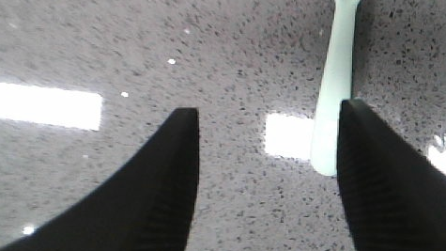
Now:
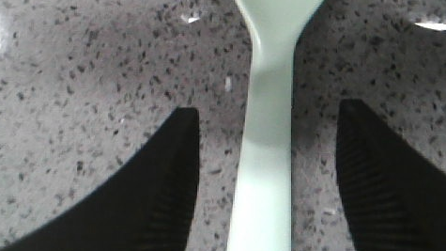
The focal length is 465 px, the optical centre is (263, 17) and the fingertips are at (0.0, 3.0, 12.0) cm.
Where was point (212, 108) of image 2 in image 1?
[312, 43]
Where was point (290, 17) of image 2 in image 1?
out of view
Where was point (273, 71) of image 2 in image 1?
[345, 20]
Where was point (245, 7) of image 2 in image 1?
out of view
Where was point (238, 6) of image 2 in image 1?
out of view
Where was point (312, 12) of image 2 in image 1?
out of view
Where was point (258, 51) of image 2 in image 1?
[338, 8]
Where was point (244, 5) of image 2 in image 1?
out of view
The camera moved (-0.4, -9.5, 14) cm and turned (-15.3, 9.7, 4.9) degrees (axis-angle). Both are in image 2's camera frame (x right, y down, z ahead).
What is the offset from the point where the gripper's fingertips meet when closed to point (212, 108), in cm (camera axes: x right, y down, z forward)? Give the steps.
In image 1: (312, 43)
Lens distortion: small
With the camera's turn undone = (312, 43) rotated by (15.3, -9.7, -4.9) degrees = (230, -84)
Parallax in y = -84 - 108 = -192 px
Pixels from centre = -84 - 17 = -101 px
Depth = (focal length × move down - pixels from centre × move ahead) / parallax = (465 × (-9.5) - (-101) × 14) / (-192) = (-4417.5 - (-1414)) / (-192) = -3003.5 / (-192) = 15.6 cm
Right of the camera = (x - centre x) × depth / focal length = (212 - 263) × 15.6 / 465 = -1.7 cm
Down from the camera = (y - centre y) × depth / focal length = (108 - 17) × 15.6 / 465 = 3.1 cm
From the fingertips = (right, down, depth) - fingertips = (-1.7, 3.1, 15.6) - (0.0, 3.0, 12.0) = (-1.7, 0.1, 3.6) cm
Between the fingers? no
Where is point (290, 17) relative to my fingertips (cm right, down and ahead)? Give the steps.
In image 1: out of view, so can't triangulate
Depth by eye ≈ 14.1 cm
Right of the camera = (x - centre x) × depth / focal length = (290 - 263) × 14.1 / 465 = 0.8 cm
Down from the camera = (y - centre y) × depth / focal length = (17 - 17) × 14.1 / 465 = 0.0 cm
From the fingertips = (right, down, depth) - fingertips = (0.8, 0.0, 14.1) - (0.0, 3.0, 12.0) = (0.8, -3.0, 2.1) cm
Between the fingers? no
